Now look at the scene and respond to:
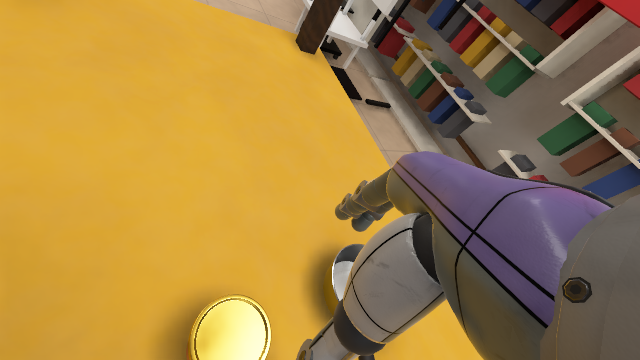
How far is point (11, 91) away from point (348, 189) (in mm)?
598

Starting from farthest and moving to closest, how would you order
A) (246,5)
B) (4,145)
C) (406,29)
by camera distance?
(406,29)
(246,5)
(4,145)

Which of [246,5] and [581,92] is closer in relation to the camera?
[581,92]

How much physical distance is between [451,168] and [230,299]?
1.056ft

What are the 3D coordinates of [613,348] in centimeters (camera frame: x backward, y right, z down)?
(-3.4, 3.6, 2.1)

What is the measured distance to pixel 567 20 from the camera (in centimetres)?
182.1

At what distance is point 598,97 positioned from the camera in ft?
6.28

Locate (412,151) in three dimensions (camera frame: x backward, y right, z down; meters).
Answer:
(-2.657, 0.892, -0.275)

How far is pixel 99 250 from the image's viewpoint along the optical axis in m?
0.35

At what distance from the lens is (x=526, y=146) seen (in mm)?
2455

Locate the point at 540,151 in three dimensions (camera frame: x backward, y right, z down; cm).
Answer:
(-237.6, 190.1, -24.6)

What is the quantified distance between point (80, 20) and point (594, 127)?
2456 millimetres

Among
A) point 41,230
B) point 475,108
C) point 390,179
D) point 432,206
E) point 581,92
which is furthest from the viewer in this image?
point 475,108

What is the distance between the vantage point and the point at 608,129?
1.88 m

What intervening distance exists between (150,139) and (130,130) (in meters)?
0.03

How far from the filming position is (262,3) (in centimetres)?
295.7

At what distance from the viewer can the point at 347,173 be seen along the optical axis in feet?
2.25

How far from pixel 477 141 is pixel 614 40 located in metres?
1.14

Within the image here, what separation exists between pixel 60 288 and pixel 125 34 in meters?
0.53

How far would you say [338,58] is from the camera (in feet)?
10.15

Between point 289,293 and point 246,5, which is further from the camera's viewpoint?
point 246,5

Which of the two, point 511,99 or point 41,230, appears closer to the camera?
point 41,230

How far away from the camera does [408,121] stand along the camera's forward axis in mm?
2893
